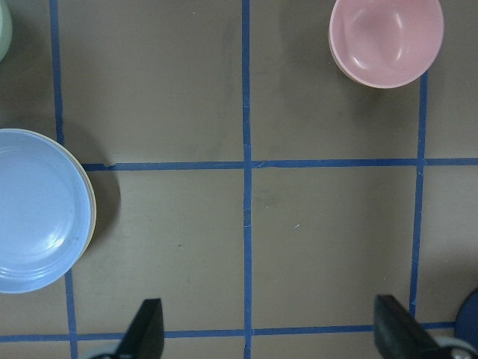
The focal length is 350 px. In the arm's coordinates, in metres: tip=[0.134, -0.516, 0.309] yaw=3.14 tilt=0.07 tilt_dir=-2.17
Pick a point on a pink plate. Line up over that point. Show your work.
Pink plate: at (384, 41)
Spot straight below the gripper: (241, 209)
Gap right in the picture: about 0.191 m
Gap up in the picture: about 0.216 m
Picture right, in the arm's axes = (cos(yaw), sin(yaw)) = (cos(3.14), sin(3.14)) = (-1.000, 0.002)
Picture up, in the arm's axes = (-sin(yaw), cos(yaw)) = (-0.002, -1.000)
Move = gap right * picture right + gap up * picture up = 0.191 * (-1.000, 0.002) + 0.216 * (-0.002, -1.000) = (-0.191, -0.216) m
Target = tip + move = (0.134, -0.516) + (-0.191, -0.216) = (-0.057, -0.732) m
Length of the move = sqrt((-0.191)^2 + (-0.216)^2) = 0.288 m
Lined up already (within 0.02 m)? 0.288 >= 0.02, so no
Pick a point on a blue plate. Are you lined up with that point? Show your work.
Blue plate: at (47, 197)
Spot straight below the gripper: (241, 209)
Gap right in the picture: about -0.257 m
Gap up in the picture: about 0.025 m
Picture right, in the arm's axes = (cos(yaw), sin(yaw)) = (cos(3.14), sin(3.14)) = (-1.000, 0.002)
Picture up, in the arm's axes = (-sin(yaw), cos(yaw)) = (-0.002, -1.000)
Move = gap right * picture right + gap up * picture up = -0.257 * (-1.000, 0.002) + 0.025 * (-0.002, -1.000) = (0.257, -0.026) m
Target = tip + move = (0.134, -0.516) + (0.257, -0.026) = (0.391, -0.542) m
Length of the move = sqrt(0.257^2 + (-0.026)^2) = 0.258 m
Lined up (within 0.02 m)? 0.258 >= 0.02, so no
